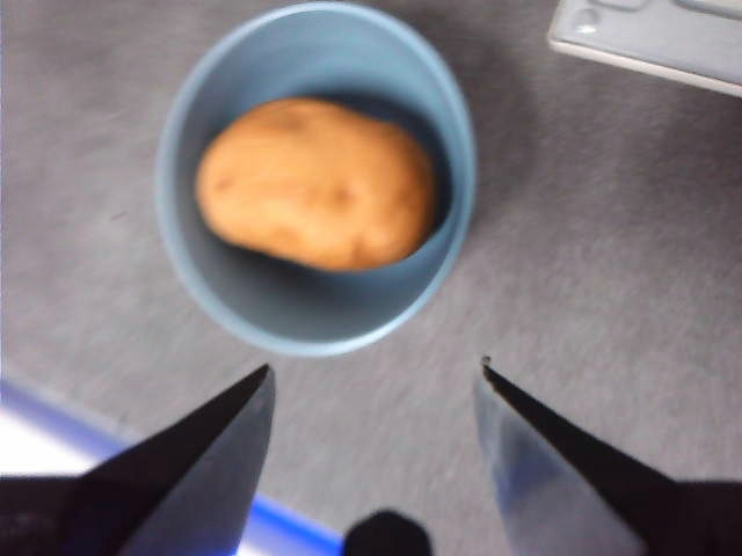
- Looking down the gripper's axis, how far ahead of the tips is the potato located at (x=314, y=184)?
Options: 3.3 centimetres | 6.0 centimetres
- 6.0 centimetres
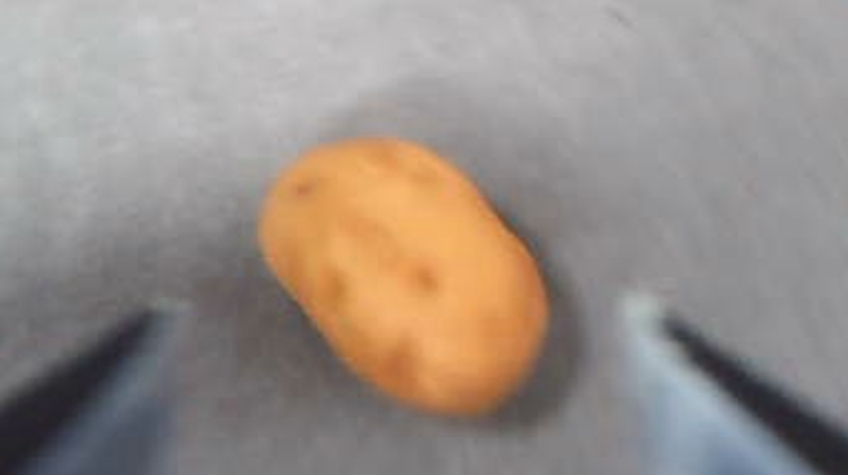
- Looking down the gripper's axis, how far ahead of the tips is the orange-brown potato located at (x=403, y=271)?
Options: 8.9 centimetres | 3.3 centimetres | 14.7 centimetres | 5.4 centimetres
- 14.7 centimetres
